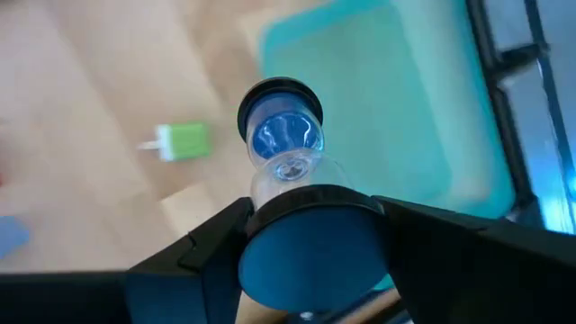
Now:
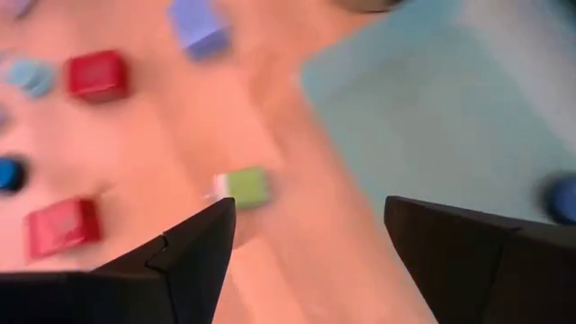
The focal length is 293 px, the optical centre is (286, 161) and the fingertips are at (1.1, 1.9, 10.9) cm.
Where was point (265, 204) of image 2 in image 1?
[205, 155]
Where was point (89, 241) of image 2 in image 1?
out of view
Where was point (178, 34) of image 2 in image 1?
out of view
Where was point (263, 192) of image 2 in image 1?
[207, 147]
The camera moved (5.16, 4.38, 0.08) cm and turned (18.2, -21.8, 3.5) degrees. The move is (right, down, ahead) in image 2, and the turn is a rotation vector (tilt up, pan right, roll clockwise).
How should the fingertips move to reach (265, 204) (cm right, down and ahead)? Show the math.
In image 1: (205, 155)
Lens distortion: small
With the camera's turn undone = (205, 155) rotated by (-18.2, 21.8, -3.5) degrees = (321, 252)
Shift in x = 321 - 265 = 56 px
Pixels from centre = 321 - 286 = 35 px
Depth = (focal length * move right - pixels from centre * move ahead) / shift = (293 * 5.16 - 35 * 0.08) / 56 = (1511.88 - 2.8) / 56 = 1509.08 / 56 = 26.9 cm
Right of the camera = (x - centre x) * depth / focal length = (265 - 286) * 26.9 / 293 = -1.9 cm
Down from the camera = (y - centre y) * depth / focal length = (204 - 161) * 26.9 / 293 = 3.9 cm
From the fingertips = (right, down, depth) - fingertips = (-1.9, 3.9, 26.9) - (1.1, 1.9, 10.9) = (-3.0, 2.0, 16.0) cm
Between the fingers? no
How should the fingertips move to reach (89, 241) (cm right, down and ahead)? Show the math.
In image 1: out of view, so can't triangulate
Depth: about 27.4 cm
Right of the camera: about -18.6 cm
Down from the camera: about 7.6 cm
From the fingertips = (right, down, depth) - fingertips = (-18.6, 7.6, 27.4) - (1.1, 1.9, 10.9) = (-19.7, 5.7, 16.5) cm
Between the fingers? no
